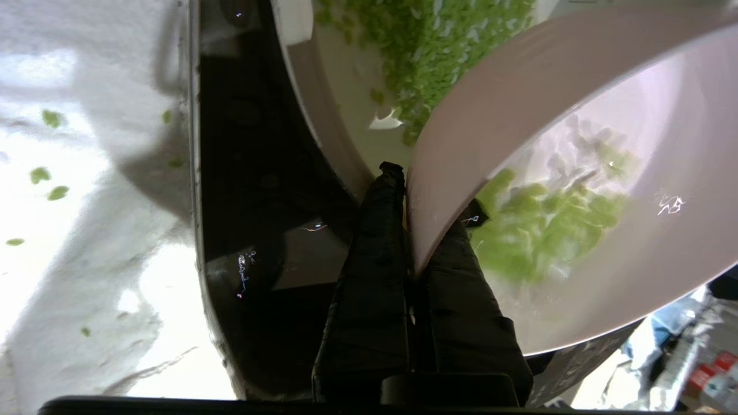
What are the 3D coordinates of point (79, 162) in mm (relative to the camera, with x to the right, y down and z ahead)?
(-179, -30, 230)

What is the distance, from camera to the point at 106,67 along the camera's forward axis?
0.217m

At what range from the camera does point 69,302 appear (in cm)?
25.9

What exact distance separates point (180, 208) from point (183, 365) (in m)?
0.140

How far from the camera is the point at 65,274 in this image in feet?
0.824

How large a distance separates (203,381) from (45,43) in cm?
26.7

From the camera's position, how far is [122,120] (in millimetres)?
231

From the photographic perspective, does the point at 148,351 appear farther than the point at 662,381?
No

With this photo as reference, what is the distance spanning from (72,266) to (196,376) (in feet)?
0.439

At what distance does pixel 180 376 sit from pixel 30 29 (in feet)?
0.858

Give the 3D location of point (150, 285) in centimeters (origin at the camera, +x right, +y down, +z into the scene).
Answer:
(-16.3, 5.6, 27.8)

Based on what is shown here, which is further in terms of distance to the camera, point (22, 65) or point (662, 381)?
point (662, 381)

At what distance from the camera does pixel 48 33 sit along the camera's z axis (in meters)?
0.202

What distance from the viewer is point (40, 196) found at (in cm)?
22.9

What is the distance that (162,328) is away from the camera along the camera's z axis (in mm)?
294

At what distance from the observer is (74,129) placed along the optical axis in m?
0.222

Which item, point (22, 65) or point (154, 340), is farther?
point (154, 340)
